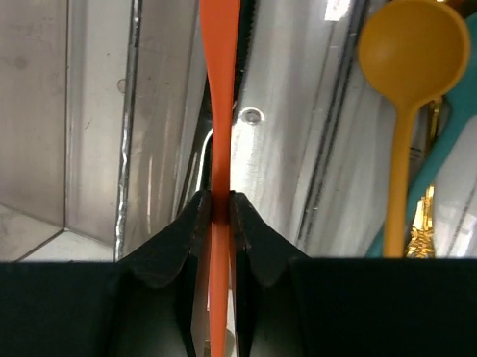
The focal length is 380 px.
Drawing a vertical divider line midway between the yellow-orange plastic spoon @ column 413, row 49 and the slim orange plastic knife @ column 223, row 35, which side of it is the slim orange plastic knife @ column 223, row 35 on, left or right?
Left
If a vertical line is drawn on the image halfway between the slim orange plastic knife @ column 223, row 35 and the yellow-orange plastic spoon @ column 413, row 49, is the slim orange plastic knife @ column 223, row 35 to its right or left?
Left
